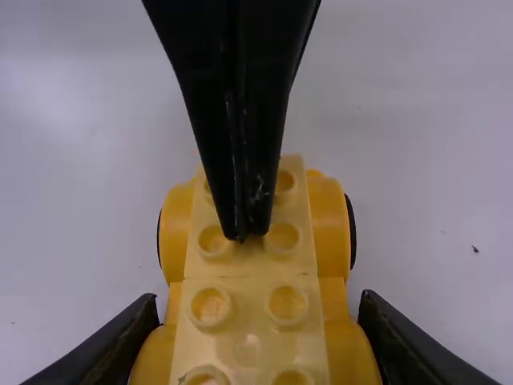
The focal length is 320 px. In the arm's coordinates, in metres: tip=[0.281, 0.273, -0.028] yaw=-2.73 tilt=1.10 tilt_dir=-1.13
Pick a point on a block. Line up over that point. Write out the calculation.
Block: at (252, 330)
Going straight down, the gripper lands at: (259, 311)
Offset right in the picture: about 0.000 m
Offset up in the picture: about -0.011 m
Picture right, in the arm's axes = (cos(yaw), sin(yaw)) = (cos(-2.73), sin(-2.73)) = (-0.916, -0.400)
Picture up, in the arm's axes = (-sin(yaw), cos(yaw)) = (0.400, -0.916)
Move = offset right * picture right + offset up * picture up = 0.000 * (-0.916, -0.400) + (-0.011) * (0.400, -0.916) = (-0.004, 0.010) m
Target = tip + move = (0.281, 0.273) + (-0.004, 0.010) = (0.277, 0.283) m
Length of the move = sqrt((-0.004)^2 + 0.010^2) = 0.011 m
Lined up before moving (within 0.02 m)? 0.011 < 0.02, so yes
